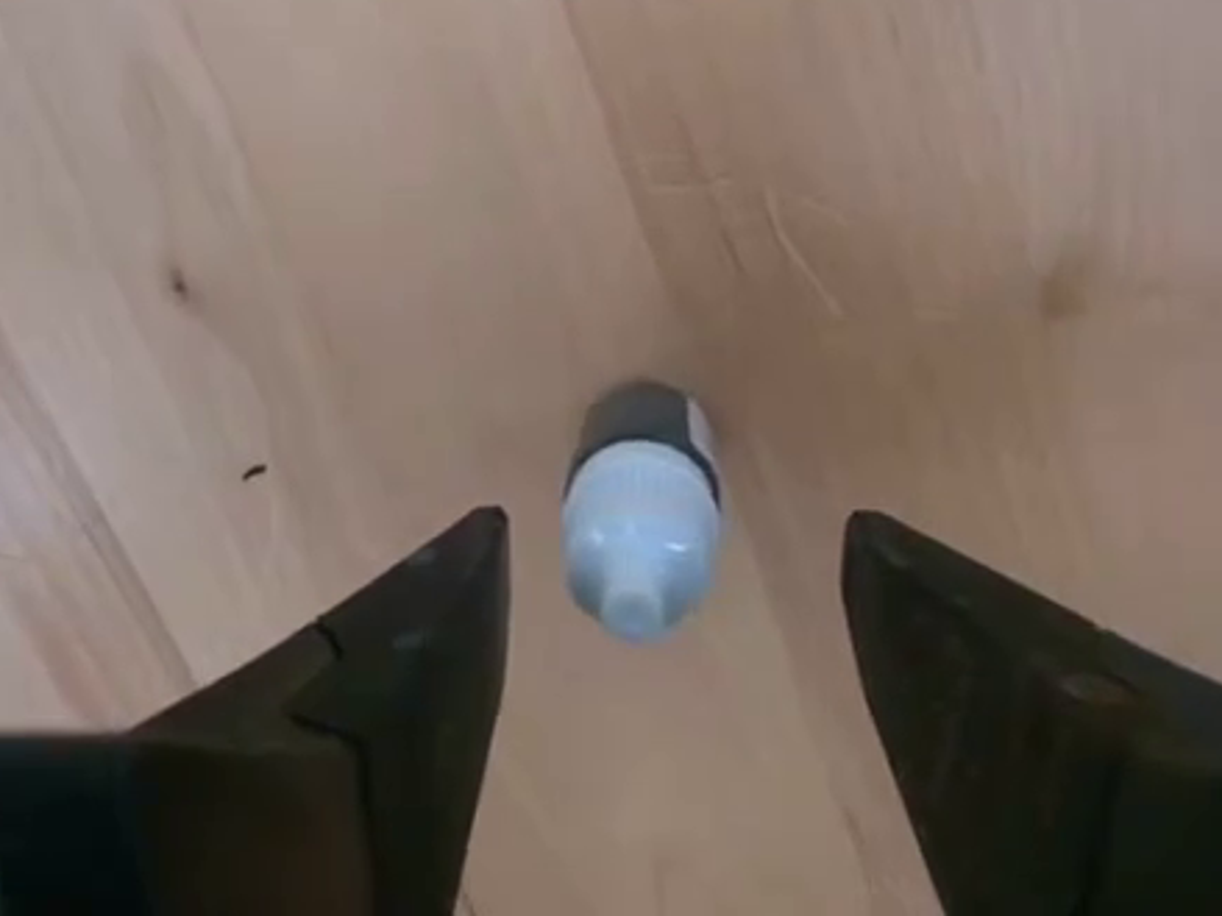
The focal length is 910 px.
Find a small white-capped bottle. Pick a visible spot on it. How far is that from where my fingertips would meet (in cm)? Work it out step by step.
Where the fingertips would meet: pixel (694, 570), depth ~ 10.9 cm
Small white-capped bottle: pixel (644, 485), depth ~ 9.5 cm
Ahead = object depth - fingertip depth = 9.5 - 10.9 = -1.4 cm
Right of the fingertips ~ -0.7 cm
Down from the fingertips ~ -1.1 cm
Straight-line distance = sqrt(ahead**2 + right**2 + down**2) = sqrt((-1.4)**2 + (-0.7)**2 + (-1.1)**2) = 1.9 cm
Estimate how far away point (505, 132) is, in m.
0.12
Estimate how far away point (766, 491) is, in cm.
13.1
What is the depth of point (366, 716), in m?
0.06
